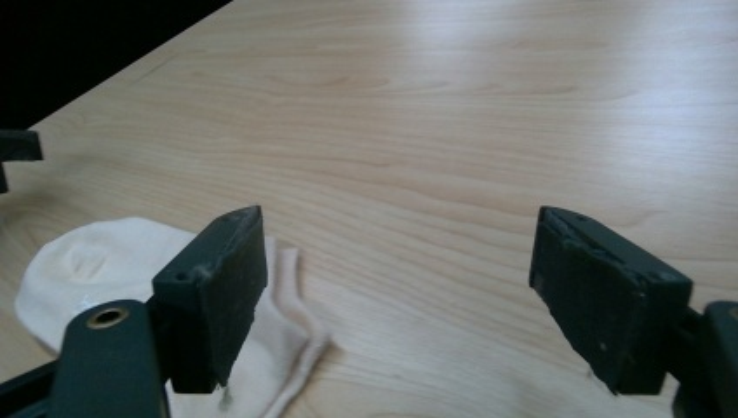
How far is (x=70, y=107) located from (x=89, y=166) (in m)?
0.20

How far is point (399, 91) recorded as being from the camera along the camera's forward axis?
0.947ft

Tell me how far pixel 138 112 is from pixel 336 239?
321 millimetres

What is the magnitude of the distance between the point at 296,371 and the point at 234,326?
8.3 centimetres

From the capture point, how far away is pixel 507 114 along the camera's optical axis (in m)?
0.24

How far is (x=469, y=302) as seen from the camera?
0.512 ft

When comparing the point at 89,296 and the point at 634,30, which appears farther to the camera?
the point at 634,30

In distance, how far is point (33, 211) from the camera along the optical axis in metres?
0.30

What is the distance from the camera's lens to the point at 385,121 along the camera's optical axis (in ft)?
0.87

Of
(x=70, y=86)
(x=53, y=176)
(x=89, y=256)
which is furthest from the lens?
(x=70, y=86)

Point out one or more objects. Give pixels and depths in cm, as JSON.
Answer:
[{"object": "sock", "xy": [105, 256], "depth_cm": 22.3}]

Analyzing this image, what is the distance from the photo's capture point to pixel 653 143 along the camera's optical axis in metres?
0.19

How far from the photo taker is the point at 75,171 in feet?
1.10

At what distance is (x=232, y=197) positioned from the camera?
0.25 m

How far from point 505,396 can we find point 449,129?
0.16m

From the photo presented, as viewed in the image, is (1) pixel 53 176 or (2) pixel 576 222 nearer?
(2) pixel 576 222

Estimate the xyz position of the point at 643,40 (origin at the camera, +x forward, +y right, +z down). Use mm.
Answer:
(256, 187, -114)

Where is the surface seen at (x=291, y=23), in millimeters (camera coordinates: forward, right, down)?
(471, -96, -231)
